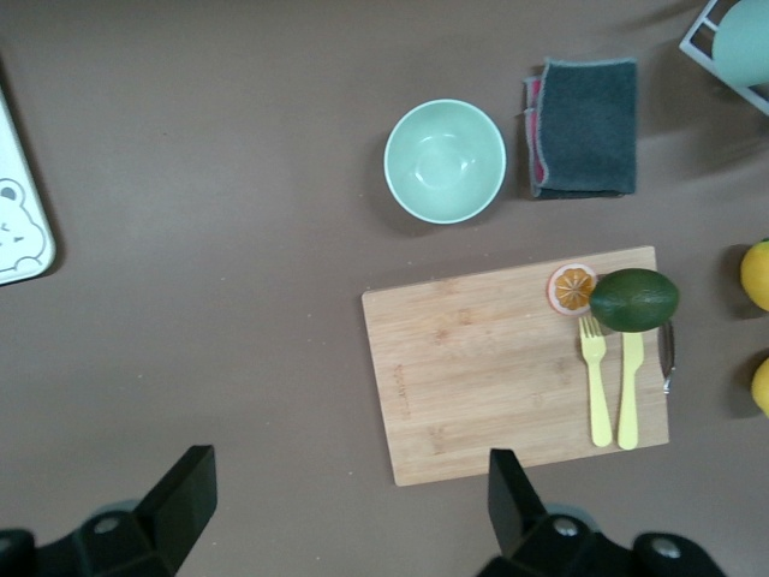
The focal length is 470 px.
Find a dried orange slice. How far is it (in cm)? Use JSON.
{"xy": [572, 283], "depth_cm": 50.9}
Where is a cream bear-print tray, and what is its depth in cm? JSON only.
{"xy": [28, 249], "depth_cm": 52.1}
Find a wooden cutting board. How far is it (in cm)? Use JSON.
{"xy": [478, 366], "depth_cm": 52.8}
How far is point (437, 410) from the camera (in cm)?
53.7
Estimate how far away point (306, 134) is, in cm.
50.5
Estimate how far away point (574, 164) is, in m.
0.481
